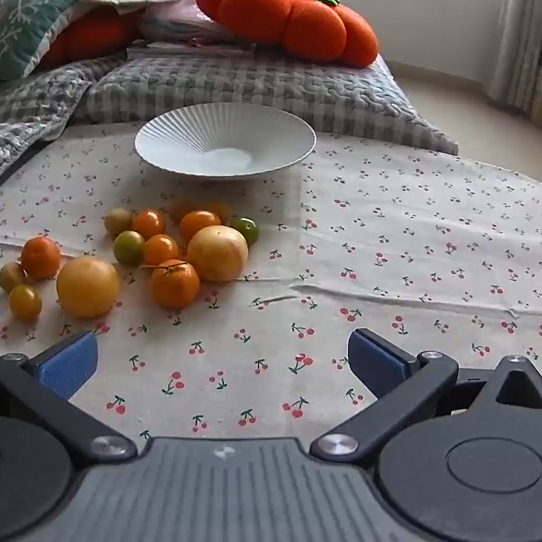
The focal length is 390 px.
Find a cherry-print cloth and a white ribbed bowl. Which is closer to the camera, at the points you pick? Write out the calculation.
Cherry-print cloth: pixel (408, 264), depth ≈ 33.5 cm
White ribbed bowl: pixel (224, 144), depth ≈ 49.5 cm
Comparison: 33.5 < 49.5
Answer: cherry-print cloth
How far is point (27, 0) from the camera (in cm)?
57.6
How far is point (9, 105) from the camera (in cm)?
57.2
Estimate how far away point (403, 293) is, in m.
0.307
